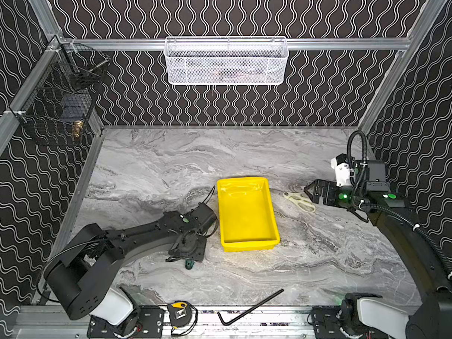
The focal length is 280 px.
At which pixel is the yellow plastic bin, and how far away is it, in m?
(247, 218), 0.940 m
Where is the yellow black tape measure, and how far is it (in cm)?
(180, 311), 75.0 cm
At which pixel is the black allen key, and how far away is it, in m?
(256, 305), 0.782 m
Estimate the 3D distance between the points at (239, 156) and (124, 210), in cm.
48.4
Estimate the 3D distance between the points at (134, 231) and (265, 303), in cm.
47.9
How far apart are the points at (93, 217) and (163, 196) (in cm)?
25.1
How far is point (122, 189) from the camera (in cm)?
104.4
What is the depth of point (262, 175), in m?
1.076
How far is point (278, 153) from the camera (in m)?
1.150
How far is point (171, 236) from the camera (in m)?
0.586
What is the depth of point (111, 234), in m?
0.491
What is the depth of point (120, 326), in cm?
63.7
